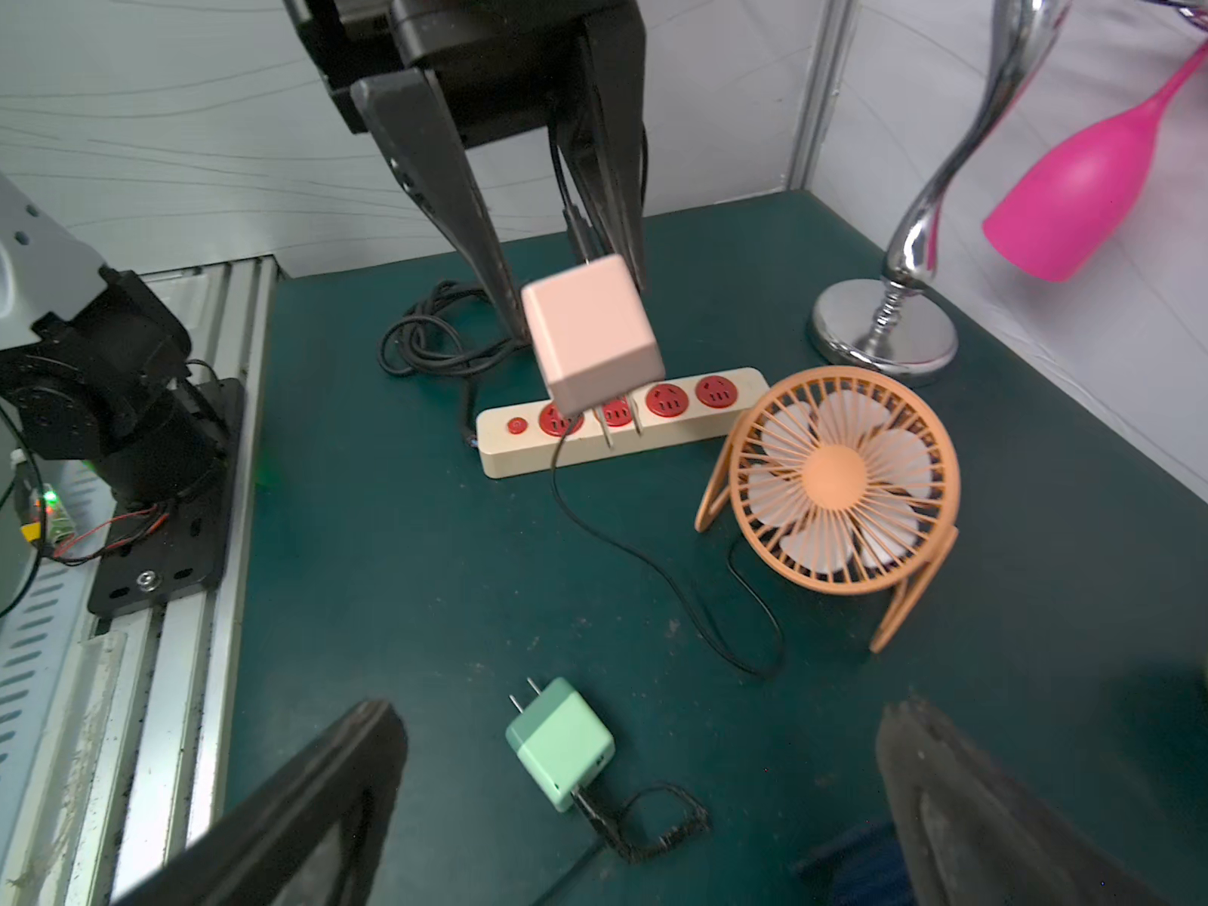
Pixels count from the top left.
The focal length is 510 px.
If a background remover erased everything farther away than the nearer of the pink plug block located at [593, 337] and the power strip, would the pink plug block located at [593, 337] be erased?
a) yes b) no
b) no
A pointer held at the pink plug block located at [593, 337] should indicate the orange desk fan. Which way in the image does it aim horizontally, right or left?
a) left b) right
b) right
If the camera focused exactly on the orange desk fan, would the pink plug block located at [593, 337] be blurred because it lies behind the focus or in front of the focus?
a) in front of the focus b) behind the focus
a) in front of the focus
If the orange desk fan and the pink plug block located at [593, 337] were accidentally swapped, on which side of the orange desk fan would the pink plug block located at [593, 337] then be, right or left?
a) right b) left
a) right
